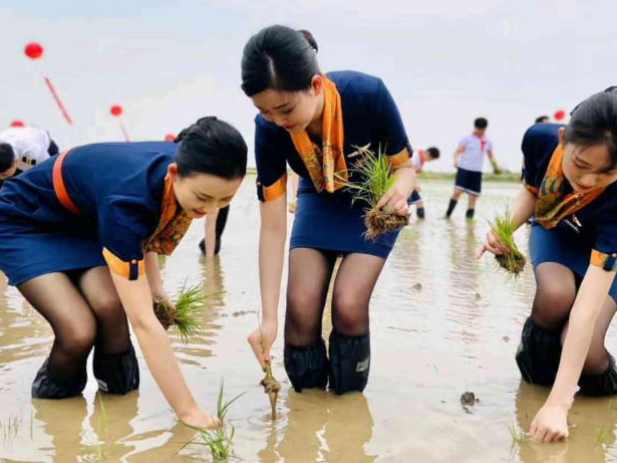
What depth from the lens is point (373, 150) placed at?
3593 mm

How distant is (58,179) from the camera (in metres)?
3.28

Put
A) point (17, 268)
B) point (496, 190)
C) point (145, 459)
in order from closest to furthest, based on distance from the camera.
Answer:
point (145, 459) → point (17, 268) → point (496, 190)

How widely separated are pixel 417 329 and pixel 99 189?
2.34 m

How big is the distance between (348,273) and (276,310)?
0.37m

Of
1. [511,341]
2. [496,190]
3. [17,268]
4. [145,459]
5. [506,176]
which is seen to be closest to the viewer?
[145,459]

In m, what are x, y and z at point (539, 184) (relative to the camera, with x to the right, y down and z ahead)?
(1.09, -0.22, 3.67)

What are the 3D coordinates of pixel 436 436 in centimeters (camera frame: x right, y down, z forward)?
(50, 80, 304)

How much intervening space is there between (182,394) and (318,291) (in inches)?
33.3

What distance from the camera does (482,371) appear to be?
12.8 ft

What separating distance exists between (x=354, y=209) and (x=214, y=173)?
0.98m

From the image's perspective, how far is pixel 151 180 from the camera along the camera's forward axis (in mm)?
3040

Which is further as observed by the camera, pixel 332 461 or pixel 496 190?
pixel 496 190

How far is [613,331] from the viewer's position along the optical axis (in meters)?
4.70

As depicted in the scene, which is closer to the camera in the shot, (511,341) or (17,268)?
(17,268)

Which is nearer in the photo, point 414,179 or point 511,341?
point 414,179

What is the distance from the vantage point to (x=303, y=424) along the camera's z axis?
3.14m

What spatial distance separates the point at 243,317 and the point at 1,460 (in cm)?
232

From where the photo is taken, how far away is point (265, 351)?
130 inches

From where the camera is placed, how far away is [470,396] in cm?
341

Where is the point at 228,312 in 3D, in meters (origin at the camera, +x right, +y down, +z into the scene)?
(-0.52, 0.53, 5.06)

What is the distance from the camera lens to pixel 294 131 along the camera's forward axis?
327 cm

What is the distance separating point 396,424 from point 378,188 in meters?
1.00
